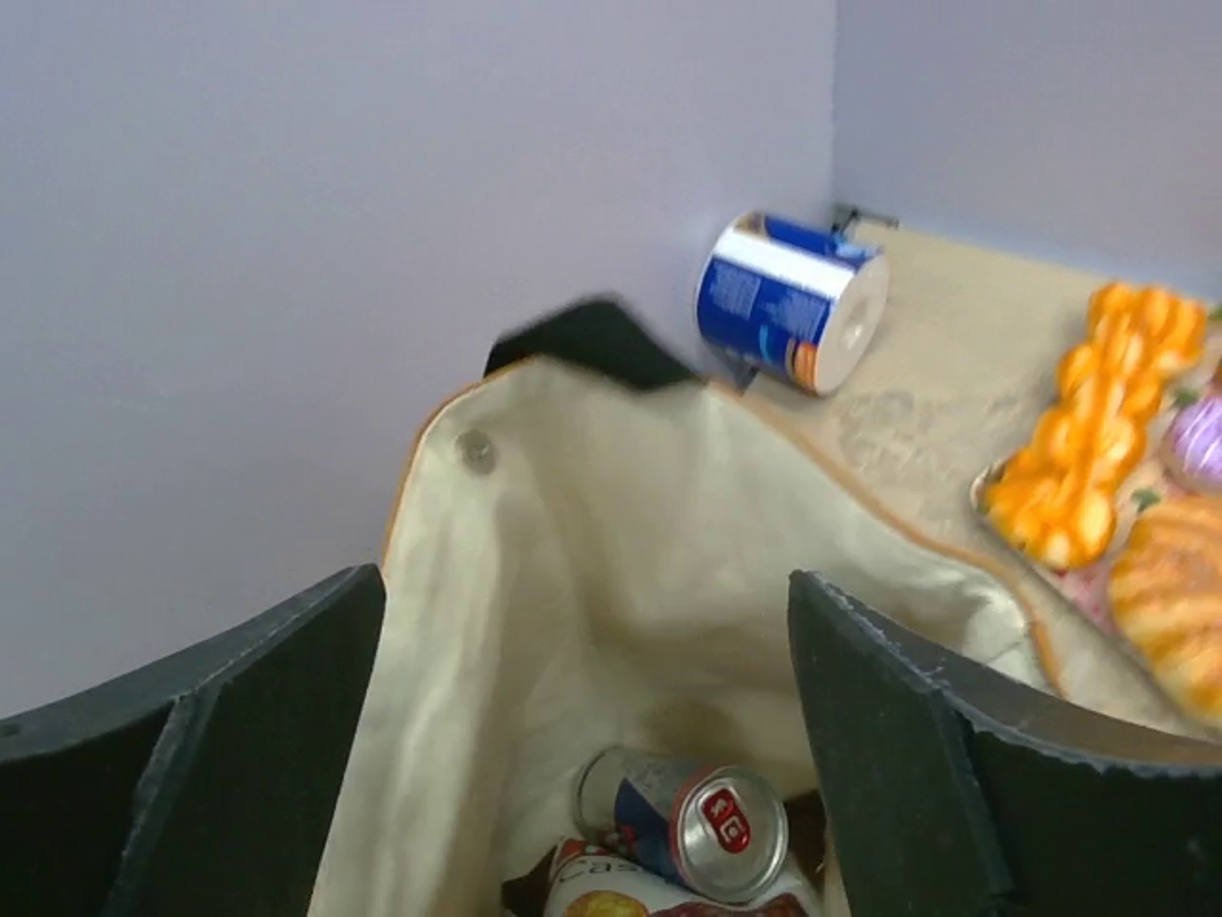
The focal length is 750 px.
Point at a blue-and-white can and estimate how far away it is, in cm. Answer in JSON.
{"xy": [795, 302], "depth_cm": 49.0}
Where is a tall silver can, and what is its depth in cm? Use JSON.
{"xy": [695, 820], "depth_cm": 30.3}
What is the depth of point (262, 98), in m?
0.24
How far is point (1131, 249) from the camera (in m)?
0.55
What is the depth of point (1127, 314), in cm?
48.8
